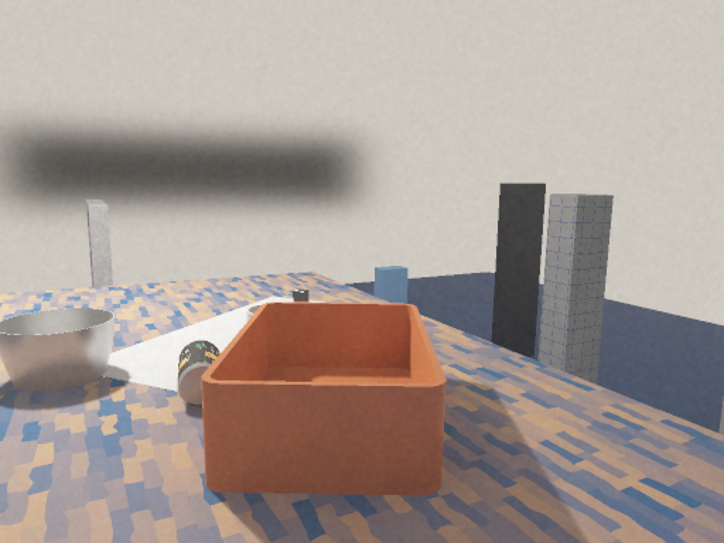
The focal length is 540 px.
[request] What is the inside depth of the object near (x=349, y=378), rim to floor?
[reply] About 4.4 inches.
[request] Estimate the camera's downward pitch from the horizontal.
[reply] About 10°.
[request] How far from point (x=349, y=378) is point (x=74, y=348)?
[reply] About 16.8 inches.
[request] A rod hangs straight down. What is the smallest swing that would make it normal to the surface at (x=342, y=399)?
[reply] About 90°.
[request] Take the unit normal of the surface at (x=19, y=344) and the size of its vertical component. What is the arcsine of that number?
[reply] About 5°.
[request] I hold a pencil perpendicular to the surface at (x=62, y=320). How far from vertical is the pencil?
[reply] About 83°.
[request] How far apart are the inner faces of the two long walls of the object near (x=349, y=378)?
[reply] About 9.4 inches.
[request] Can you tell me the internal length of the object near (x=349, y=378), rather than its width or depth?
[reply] About 14.0 inches.
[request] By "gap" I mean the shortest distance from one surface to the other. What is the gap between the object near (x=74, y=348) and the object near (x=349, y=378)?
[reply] About 9.7 inches.
